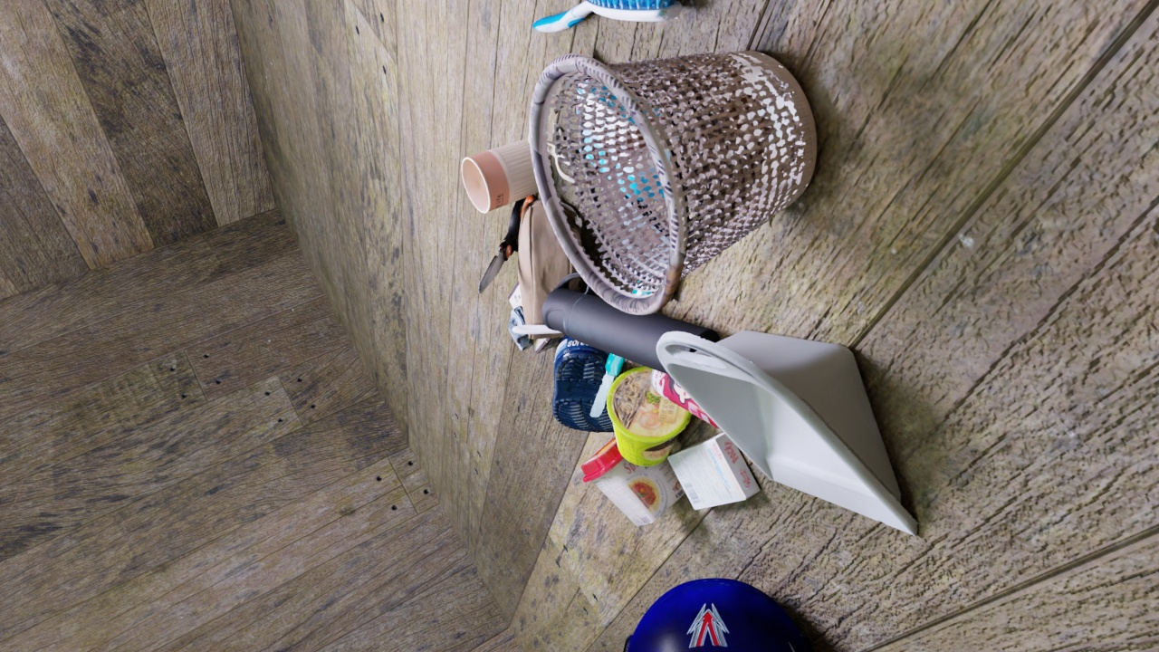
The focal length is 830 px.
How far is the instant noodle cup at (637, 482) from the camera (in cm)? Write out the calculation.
Edges: (598, 450), (667, 508)
Real span across the line of sight ≈ 13.4 cm
Apparent span = sqrt((667 - 598)^2 + (508 - 450)^2) = 90 px
Distance from the camera = focal length * real span / apparent span = 830 * 13.4 / 90 = 123.6 cm
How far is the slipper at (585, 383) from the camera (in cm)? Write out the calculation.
Edges: (580, 342), (580, 430)
Real span across the line of sight ≈ 13.1 cm
Apparent span = 430 - 342 = 88 px
Distance from the camera = focal length * real span / apparent span = 830 * 13.1 / 88 = 123.6 cm
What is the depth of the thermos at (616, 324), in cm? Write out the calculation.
Edges: (563, 279), (716, 341)
Real span across the line of sight ≈ 20.6 cm
Apparent span = sqrt((716 - 563)^2 + (341 - 279)^2) = 165 px
Distance from the camera = focal length * real span / apparent span = 830 * 20.6 / 165 = 103.6 cm
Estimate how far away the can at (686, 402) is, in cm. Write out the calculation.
Edges: (655, 370), (717, 429)
Real span across the line of sight ≈ 10.6 cm
Apparent span = sqrt((717 - 655)^2 + (429 - 370)^2) = 86 px
Distance from the camera = focal length * real span / apparent span = 830 * 10.6 / 86 = 102.3 cm
